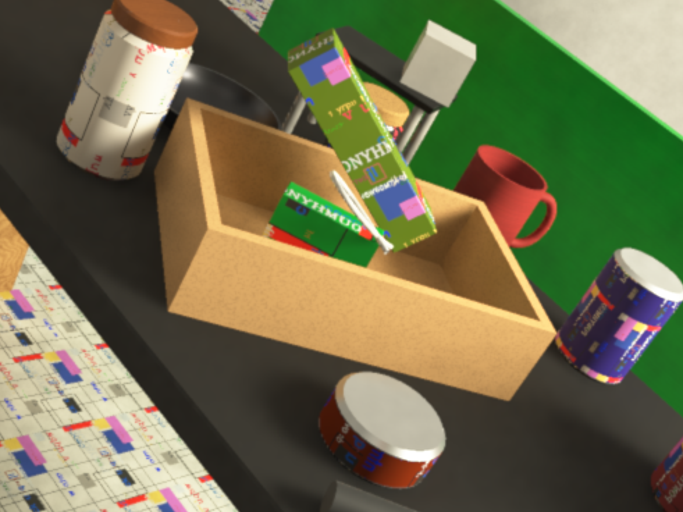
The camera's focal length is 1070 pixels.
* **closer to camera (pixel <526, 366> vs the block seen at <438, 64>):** Pixel <526, 366>
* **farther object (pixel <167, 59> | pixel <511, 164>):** Pixel <511, 164>
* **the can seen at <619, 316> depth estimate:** 96 centimeters
